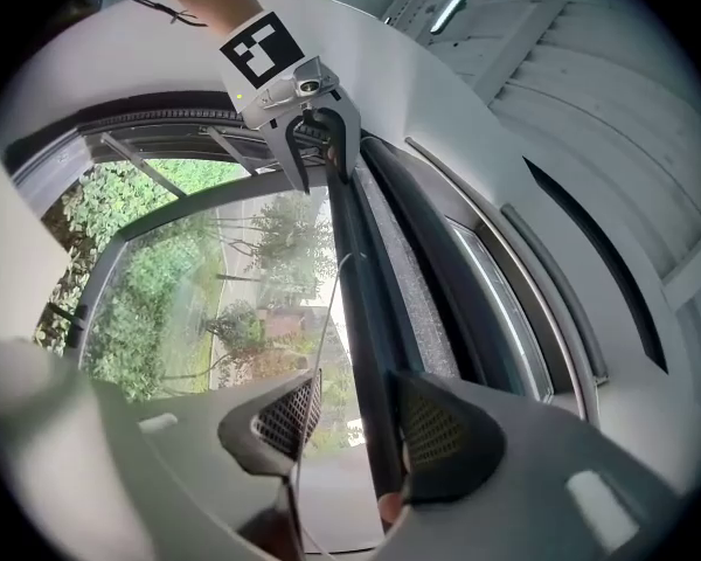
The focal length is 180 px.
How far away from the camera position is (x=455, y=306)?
0.445ft

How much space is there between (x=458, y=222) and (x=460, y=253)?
670mm

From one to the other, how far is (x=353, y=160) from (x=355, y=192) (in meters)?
0.06

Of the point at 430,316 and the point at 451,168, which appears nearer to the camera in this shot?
the point at 430,316

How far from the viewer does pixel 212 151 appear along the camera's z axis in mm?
304

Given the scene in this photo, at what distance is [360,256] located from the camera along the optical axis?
0.13m

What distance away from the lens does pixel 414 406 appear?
72 millimetres

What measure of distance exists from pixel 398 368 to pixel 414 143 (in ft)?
1.60

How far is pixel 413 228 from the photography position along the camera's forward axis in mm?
180

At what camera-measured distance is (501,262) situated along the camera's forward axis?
0.61m

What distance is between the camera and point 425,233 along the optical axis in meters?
0.17

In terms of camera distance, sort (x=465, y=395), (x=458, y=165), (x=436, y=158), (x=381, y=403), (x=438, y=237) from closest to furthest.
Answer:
(x=465, y=395) < (x=381, y=403) < (x=438, y=237) < (x=436, y=158) < (x=458, y=165)

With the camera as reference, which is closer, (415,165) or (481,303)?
(481,303)

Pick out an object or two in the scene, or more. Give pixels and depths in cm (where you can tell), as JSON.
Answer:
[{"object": "thin cord", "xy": [330, 306]}, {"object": "bar", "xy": [365, 324], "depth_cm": 10.9}]

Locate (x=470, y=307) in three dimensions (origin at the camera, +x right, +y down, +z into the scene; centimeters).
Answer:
(9.4, 2.1, 12.4)

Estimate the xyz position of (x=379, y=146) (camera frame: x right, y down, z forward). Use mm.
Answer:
(57, -269, 310)

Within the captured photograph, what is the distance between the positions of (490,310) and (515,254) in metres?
0.11

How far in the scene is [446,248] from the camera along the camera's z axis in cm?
15.4
